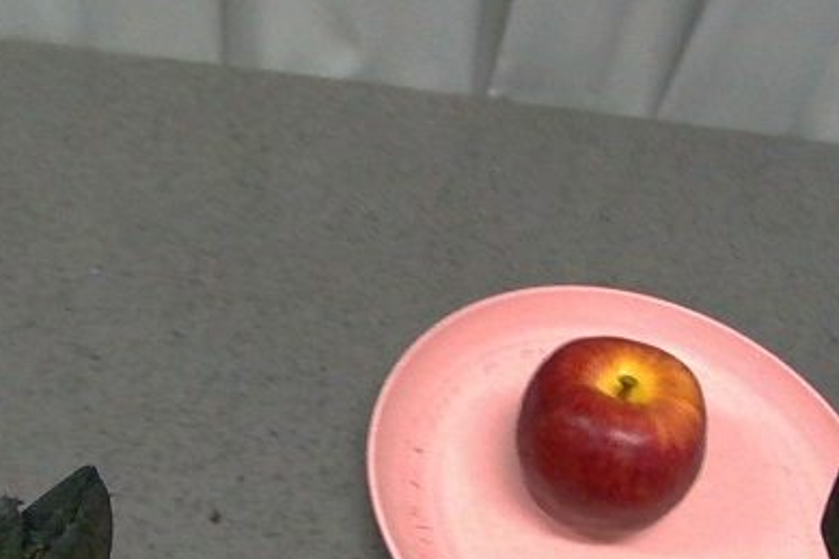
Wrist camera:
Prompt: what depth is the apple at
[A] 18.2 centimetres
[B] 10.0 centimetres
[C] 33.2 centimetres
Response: C

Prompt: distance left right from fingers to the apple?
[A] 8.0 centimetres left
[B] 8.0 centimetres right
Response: B

